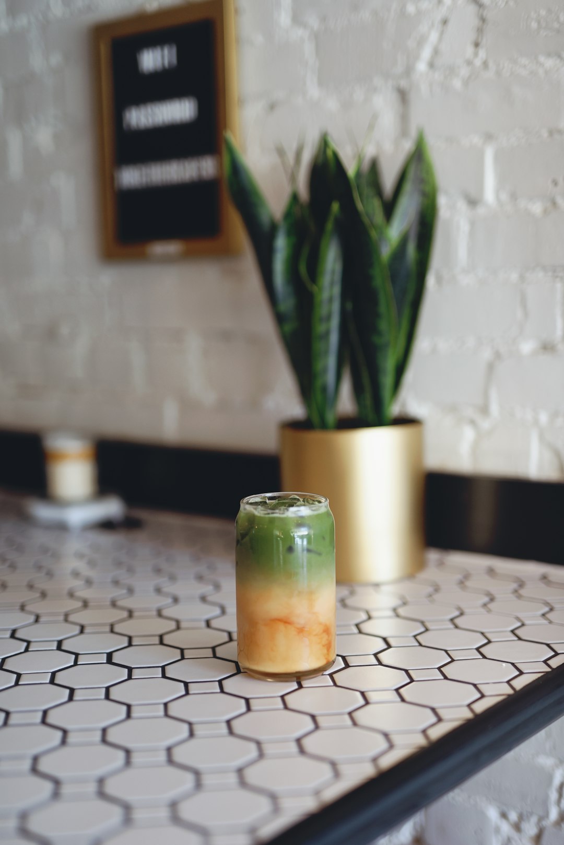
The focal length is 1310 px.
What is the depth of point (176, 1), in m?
1.51
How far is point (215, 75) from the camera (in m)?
1.47
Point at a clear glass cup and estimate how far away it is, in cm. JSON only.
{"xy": [286, 586], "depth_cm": 98.9}
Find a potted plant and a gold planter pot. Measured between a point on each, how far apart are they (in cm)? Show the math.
Potted plant: at (360, 329), depth ≈ 123.3 cm
Gold planter pot: at (364, 493), depth ≈ 122.1 cm
Difference across the image ≈ 15.4 cm
Depth difference = 123.3 - 122.1 = 1.2 cm
Straight-line distance = √(difference across the image² + depth difference²) = √(15.4² + 1.2²) = 15.4 cm
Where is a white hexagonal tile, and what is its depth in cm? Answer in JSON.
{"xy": [230, 813], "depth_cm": 82.8}
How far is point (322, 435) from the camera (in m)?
1.23
